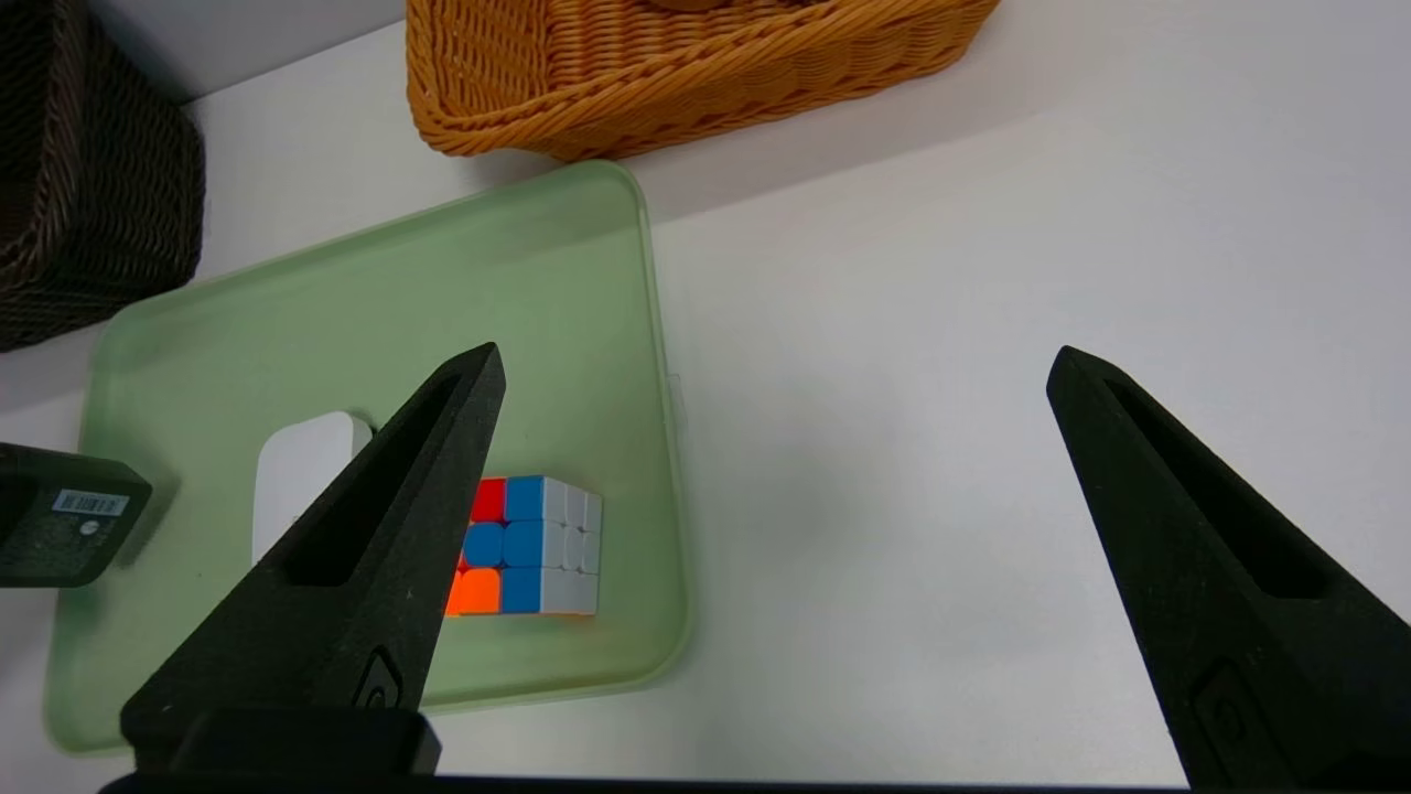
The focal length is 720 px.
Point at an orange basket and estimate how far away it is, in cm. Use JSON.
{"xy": [614, 51], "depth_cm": 40.3}
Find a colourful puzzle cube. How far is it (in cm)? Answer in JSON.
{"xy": [531, 549], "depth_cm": 28.8}
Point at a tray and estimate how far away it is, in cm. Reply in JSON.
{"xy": [305, 338], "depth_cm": 42.5}
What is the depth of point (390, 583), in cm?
7.7
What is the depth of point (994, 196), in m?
0.33
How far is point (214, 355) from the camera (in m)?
0.44
